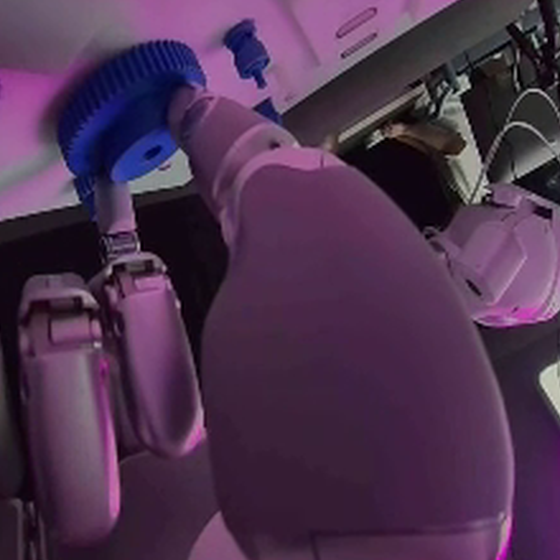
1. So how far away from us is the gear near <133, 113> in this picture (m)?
around 0.106 meters
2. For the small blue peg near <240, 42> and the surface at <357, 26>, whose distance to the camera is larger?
the surface at <357, 26>
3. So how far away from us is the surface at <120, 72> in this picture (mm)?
around 93 millimeters
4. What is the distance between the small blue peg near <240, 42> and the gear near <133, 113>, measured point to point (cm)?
around 4.8 centimeters
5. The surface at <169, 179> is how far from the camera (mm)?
around 279 millimeters
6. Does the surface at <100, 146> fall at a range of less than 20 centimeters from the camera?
yep
